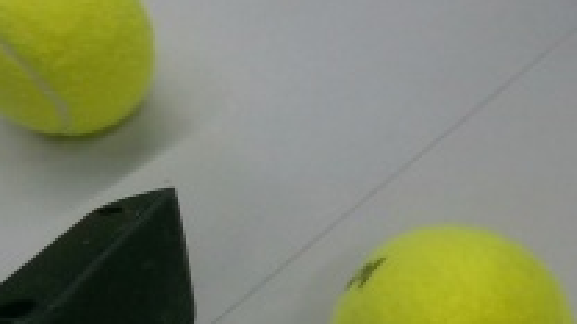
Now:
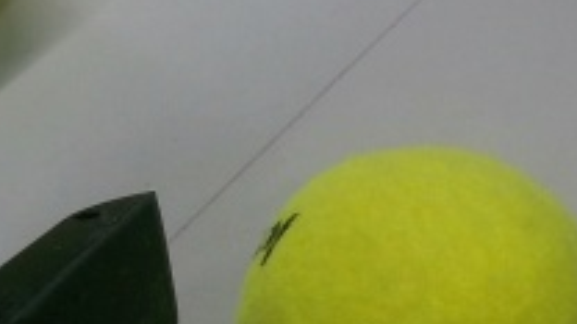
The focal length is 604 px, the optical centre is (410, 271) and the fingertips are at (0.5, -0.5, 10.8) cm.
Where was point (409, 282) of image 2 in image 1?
[460, 294]
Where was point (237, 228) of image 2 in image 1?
[304, 285]
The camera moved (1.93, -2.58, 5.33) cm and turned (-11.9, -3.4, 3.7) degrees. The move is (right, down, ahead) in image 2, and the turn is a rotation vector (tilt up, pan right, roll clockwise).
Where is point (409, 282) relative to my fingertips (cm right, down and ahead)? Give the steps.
In image 1: (460, 294)
Lens distortion: small
With the camera's turn undone = (460, 294) rotated by (11.9, 3.4, -3.7) degrees = (495, 163)
Disparity in y = 163 − 282 = -119 px
Pixels from centre = 163 − 271 = -108 px
Depth = (focal length × move down − pixels from centre × move ahead) / disparity = (604 × (-2.58) − (-108) × 5.33) / (-119) = (-1558.32 − (-575.64)) / (-119) = -982.68 / (-119) = 8.3 cm
Right of the camera = (x − centre x) × depth / focal length = (409 − 410) × 8.3 / 604 = 0.0 cm
Down from the camera = (y − centre y) × depth / focal length = (282 − 271) × 8.3 / 604 = 0.2 cm
From the fingertips = (right, down, depth) − fingertips = (0.0, 0.2, 8.3) − (0.5, -0.5, 10.8) = (-0.5, 0.7, -2.5) cm
Is that point where the fingertips would close? maybe
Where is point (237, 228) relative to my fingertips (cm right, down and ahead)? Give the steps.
In image 1: (304, 285)
Lens distortion: small
With the camera's turn undone = (304, 285) rotated by (11.9, 3.4, -3.7) degrees = (336, 165)
Disparity in x = 336 − 237 = 99 px
Pixels from centre = 336 − 410 = -74 px
Depth = (focal length × move right − pixels from centre × move ahead) / disparity = (604 × 1.93 − (-74) × 5.33) / 99 = (1165.72 − (-394.42)) / 99 = 1560.14 / 99 = 15.8 cm
Right of the camera = (x − centre x) × depth / focal length = (237 − 410) × 15.8 / 604 = -4.5 cm
Down from the camera = (y − centre y) × depth / focal length = (228 − 271) × 15.8 / 604 = -1.1 cm
From the fingertips = (right, down, depth) − fingertips = (-4.5, -1.1, 15.8) − (0.5, -0.5, 10.8) = (-5.0, -0.6, 5.0) cm
Is that point where the fingertips would close? no
